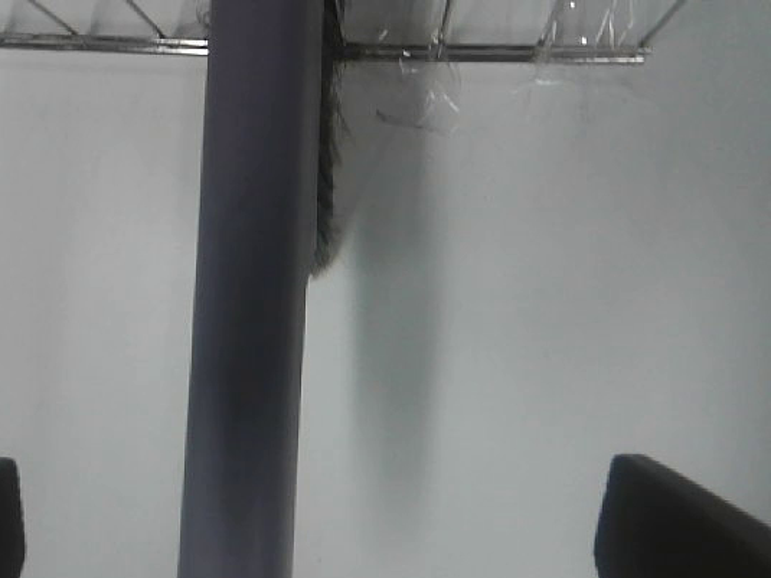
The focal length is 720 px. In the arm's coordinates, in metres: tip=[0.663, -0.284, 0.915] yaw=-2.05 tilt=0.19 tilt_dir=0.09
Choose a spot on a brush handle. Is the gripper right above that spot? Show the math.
Brush handle: pixel (260, 157)
Going straight down, the gripper lands at: (346, 308)
Offset right in the image ≈ -0.020 m
Offset up in the image ≈ 0.058 m
Image right, in the arm's axes = (cos(yaw), sin(yaw)) = (cos(-2.05), sin(-2.05)) = (-0.461, -0.887)
Image up, in the arm's axes = (-sin(yaw), cos(yaw)) = (0.887, -0.461)
Move = offset right × image right + offset up × image up = -0.020 × (-0.461, -0.887) + 0.058 × (0.887, -0.461) = (0.061, -0.009) m
Goal = tip + move = (0.663, -0.284) + (0.061, -0.009) = (0.724, -0.293) m
Length of the move = √(0.061² + (-0.009)²) = 0.062 m
Lined up (within 0.02 m)? 0.062 ≥ 0.02, so no
